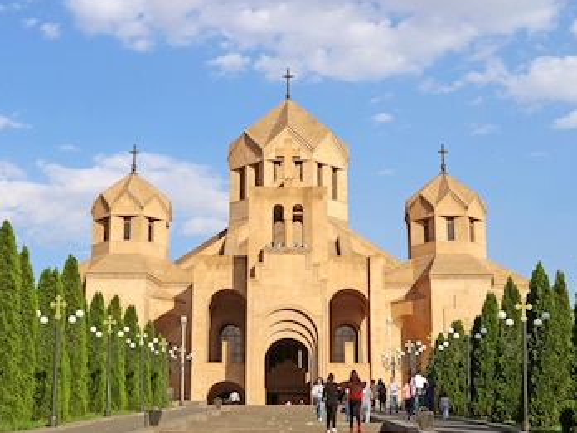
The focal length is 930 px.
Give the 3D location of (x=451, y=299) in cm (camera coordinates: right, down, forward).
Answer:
(881, 448, 5056)

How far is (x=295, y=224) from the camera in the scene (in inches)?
2092

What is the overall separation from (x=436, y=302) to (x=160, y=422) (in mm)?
33121

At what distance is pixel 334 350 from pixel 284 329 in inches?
354

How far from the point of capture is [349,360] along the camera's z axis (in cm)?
5452

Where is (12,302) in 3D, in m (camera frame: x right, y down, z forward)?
(-6.61, 2.07, 22.02)

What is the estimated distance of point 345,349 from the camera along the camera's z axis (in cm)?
5444

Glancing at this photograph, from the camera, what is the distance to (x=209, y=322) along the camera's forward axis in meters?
51.2

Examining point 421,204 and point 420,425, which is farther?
point 421,204

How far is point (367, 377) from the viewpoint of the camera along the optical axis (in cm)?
4712

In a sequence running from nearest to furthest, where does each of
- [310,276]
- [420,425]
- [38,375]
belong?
[420,425] → [38,375] → [310,276]

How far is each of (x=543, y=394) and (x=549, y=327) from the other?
1754mm

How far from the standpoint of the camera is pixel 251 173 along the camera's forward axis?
180 feet

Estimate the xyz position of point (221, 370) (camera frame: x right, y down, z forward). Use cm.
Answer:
(-351, 804, 4837)

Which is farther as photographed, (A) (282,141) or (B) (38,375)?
(A) (282,141)

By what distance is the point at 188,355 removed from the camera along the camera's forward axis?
51848mm

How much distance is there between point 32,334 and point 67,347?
5.30 metres

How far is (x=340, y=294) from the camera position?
176 ft

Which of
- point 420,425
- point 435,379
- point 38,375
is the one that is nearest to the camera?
point 420,425

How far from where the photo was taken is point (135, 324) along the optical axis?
4113 centimetres

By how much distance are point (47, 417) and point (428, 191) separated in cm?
3367

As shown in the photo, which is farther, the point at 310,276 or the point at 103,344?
the point at 310,276

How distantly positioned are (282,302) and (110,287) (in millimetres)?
9961
